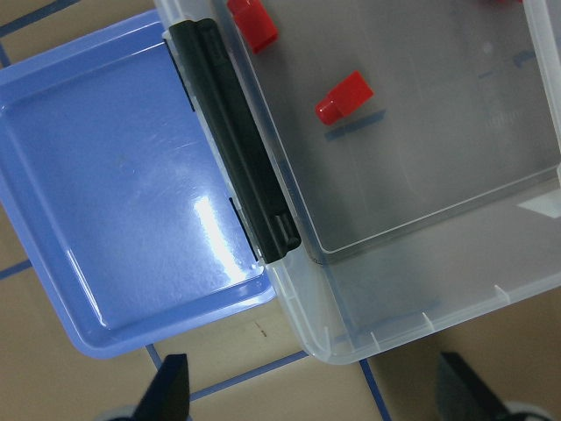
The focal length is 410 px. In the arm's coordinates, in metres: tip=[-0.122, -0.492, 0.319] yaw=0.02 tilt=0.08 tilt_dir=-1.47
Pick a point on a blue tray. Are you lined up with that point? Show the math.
Blue tray: at (114, 193)
Spot straight below the gripper: (297, 250)
Offset right in the image ≈ -0.205 m
Offset up in the image ≈ 0.023 m
Image right, in the arm's axes = (cos(yaw), sin(yaw)) = (cos(0.02), sin(0.02)) = (1.000, 0.020)
Image up, in the arm's axes = (-sin(yaw), cos(yaw)) = (-0.020, 1.000)
Move = offset right × image right + offset up × image up = -0.205 × (1.000, 0.020) + 0.023 × (-0.020, 1.000) = (-0.205, 0.019) m
Goal = tip + move = (-0.122, -0.492) + (-0.205, 0.019) = (-0.327, -0.473) m
Length of the move = √((-0.205)² + 0.019²) = 0.206 m
Lined up (within 0.02 m)? 0.206 ≥ 0.02, so no
